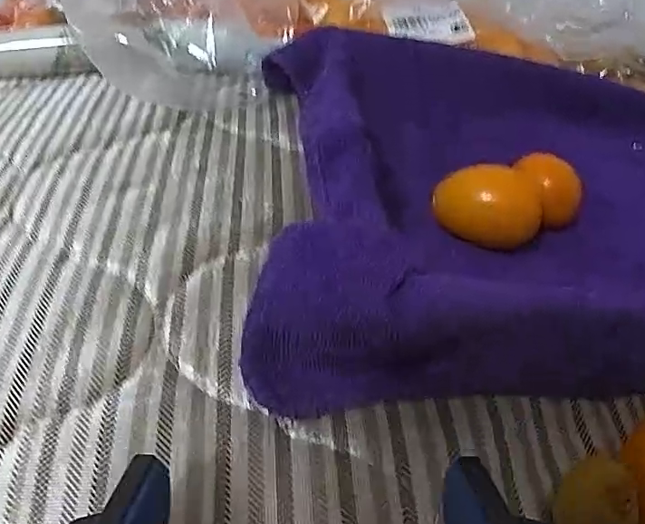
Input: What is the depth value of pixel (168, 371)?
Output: Along the camera's viewing axis, pixel (168, 371) is 0.155 meters out.
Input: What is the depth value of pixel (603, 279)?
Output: Along the camera's viewing axis, pixel (603, 279) is 0.205 meters out.
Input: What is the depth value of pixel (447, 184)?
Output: Along the camera's viewing axis, pixel (447, 184) is 0.201 meters out.
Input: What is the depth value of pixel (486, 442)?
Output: Along the camera's viewing axis, pixel (486, 442) is 0.149 meters out.
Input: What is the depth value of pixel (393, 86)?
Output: Along the camera's viewing axis, pixel (393, 86) is 0.284 meters out.
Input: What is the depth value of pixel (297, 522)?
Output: Along the camera's viewing axis, pixel (297, 522) is 0.125 meters out.
